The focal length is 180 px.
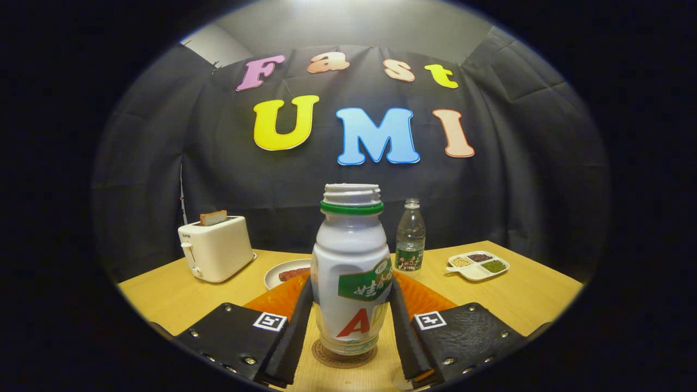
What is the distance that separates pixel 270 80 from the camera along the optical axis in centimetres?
67.1

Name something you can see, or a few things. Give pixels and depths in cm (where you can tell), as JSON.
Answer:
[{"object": "clear water bottle", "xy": [410, 237]}, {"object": "wooden table", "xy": [163, 297]}, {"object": "round brown coaster", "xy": [343, 360]}, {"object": "orange mat", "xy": [275, 300], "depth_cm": 8.9}, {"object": "white plate", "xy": [271, 277], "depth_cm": 31.1}, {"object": "white toaster", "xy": [215, 248], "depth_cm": 32.8}]

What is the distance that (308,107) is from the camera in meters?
0.685

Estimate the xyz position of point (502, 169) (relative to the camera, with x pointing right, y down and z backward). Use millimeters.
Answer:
(734, -192, -639)

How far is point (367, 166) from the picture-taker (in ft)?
2.279

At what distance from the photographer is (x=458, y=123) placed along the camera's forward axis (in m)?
0.687

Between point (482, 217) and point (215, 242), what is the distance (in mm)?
1032

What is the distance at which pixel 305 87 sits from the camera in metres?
0.686

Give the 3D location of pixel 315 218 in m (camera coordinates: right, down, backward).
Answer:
(-0.152, 0.069, -0.697)

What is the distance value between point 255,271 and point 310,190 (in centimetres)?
41.1

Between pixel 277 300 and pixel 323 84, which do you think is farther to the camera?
pixel 323 84

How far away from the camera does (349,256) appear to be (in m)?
0.096

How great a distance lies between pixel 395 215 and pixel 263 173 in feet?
1.907

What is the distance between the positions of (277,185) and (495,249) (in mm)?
870

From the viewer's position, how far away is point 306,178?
2.262 ft

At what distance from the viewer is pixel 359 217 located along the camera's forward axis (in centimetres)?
9.8

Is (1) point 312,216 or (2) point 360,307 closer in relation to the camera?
(2) point 360,307
